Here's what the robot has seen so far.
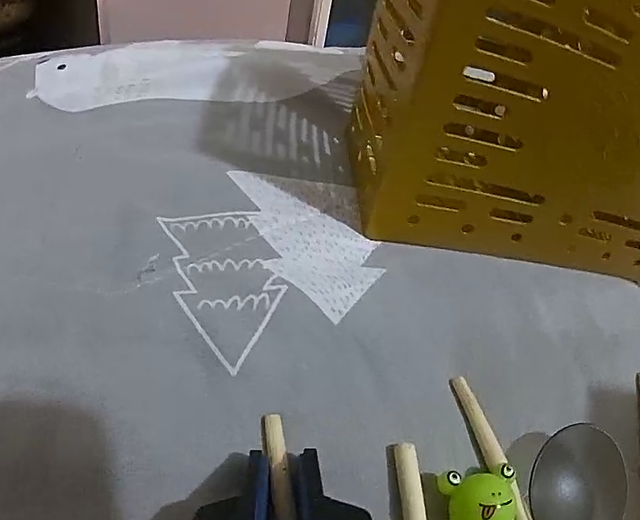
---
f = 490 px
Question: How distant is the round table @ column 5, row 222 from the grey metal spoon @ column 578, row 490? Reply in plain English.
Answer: Straight-line distance, the grey metal spoon @ column 578, row 490 to the round table @ column 5, row 222: 21.3 cm.

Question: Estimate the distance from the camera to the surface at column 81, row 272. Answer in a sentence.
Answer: The distance from the camera to the surface at column 81, row 272 is 14.7 cm.

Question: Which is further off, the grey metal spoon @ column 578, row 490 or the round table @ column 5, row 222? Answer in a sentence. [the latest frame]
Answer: Of the two, the grey metal spoon @ column 578, row 490 and the round table @ column 5, row 222, the farther is the round table.

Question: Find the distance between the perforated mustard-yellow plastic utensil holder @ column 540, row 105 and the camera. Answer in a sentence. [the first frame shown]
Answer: From where the picture was taken, the perforated mustard-yellow plastic utensil holder @ column 540, row 105 is about 14.1 cm away.

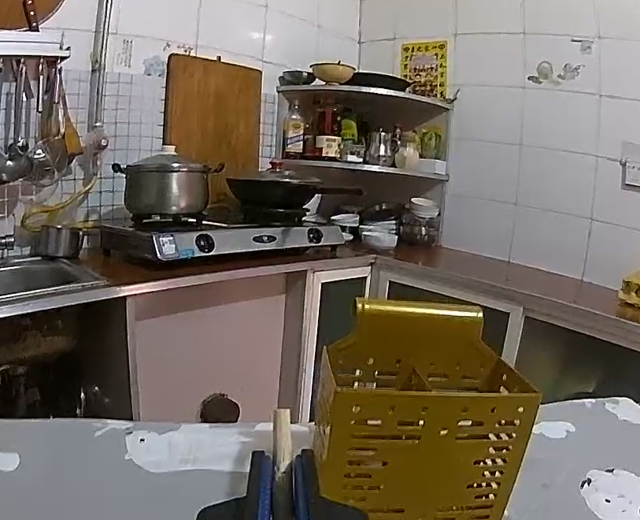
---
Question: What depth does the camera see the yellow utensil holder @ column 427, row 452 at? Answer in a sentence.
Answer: The range from the camera to the yellow utensil holder @ column 427, row 452 is 30.5 cm.

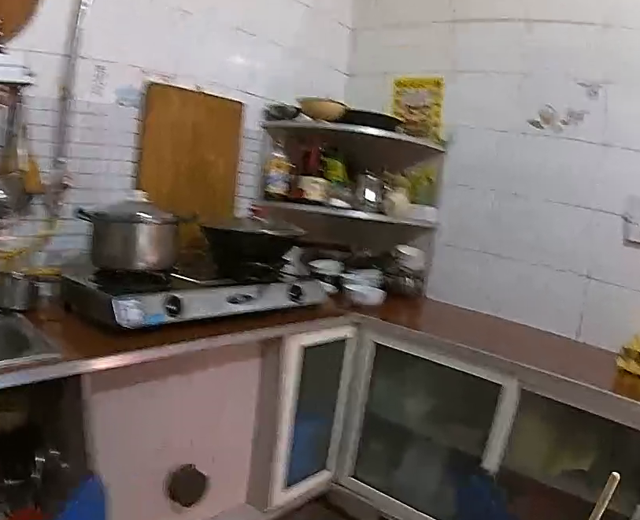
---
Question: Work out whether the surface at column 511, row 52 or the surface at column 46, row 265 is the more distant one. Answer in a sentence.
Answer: Between the surface at column 511, row 52 and the surface at column 46, row 265, the more distant from the lens is the surface at column 511, row 52.

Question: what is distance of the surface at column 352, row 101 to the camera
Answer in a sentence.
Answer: The distance from the camera to the surface at column 352, row 101 is 226.0 cm.

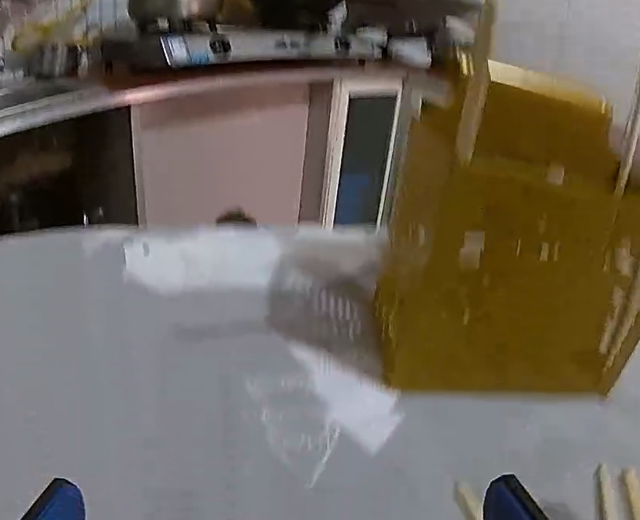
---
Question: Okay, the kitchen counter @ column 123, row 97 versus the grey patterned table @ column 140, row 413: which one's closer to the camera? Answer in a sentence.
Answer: When the kitchen counter @ column 123, row 97 and the grey patterned table @ column 140, row 413 are compared by distance to the camera, the closer is the grey patterned table.

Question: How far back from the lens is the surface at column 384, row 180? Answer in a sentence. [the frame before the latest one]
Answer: Relative to the camera, the surface at column 384, row 180 sits at a depth of 193.9 cm.

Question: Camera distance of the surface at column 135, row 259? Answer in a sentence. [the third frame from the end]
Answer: The scene depth at the surface at column 135, row 259 is 129.4 cm.

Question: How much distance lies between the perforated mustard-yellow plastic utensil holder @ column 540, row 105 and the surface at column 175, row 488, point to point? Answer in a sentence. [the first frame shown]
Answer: distance from the perforated mustard-yellow plastic utensil holder @ column 540, row 105 to the surface at column 175, row 488 is roughly 15.6 cm

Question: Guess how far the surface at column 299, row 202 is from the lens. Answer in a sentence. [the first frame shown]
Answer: Measured from the camera, the surface at column 299, row 202 is 18.7 cm away.

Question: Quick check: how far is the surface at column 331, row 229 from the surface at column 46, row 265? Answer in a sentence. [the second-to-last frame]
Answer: The surface at column 46, row 265 lies at a distance from the surface at column 331, row 229 of about 123.8 cm.

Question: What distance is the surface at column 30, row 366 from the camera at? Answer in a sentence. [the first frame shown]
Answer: The range from the camera to the surface at column 30, row 366 is 12.2 cm.

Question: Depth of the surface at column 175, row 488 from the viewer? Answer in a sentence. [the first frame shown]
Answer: Judging by eye, the surface at column 175, row 488 is 10.8 cm from the camera.

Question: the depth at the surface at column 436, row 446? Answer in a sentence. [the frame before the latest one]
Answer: The estimated depth of the surface at column 436, row 446 from the camera is 141.2 cm.

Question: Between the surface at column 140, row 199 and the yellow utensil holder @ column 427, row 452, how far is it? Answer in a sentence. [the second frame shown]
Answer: The straight-line distance between the yellow utensil holder @ column 427, row 452 and the surface at column 140, row 199 is 116.2 cm.

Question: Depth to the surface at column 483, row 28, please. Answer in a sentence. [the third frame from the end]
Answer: The surface at column 483, row 28 is at a depth of 190.8 cm.

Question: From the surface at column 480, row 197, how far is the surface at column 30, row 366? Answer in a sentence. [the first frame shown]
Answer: As the crow flies, the surface at column 480, row 197 to the surface at column 30, row 366 is 16.0 cm.

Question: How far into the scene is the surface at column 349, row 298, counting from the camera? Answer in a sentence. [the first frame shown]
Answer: The surface at column 349, row 298 appears at a camera distance of 15.9 cm.

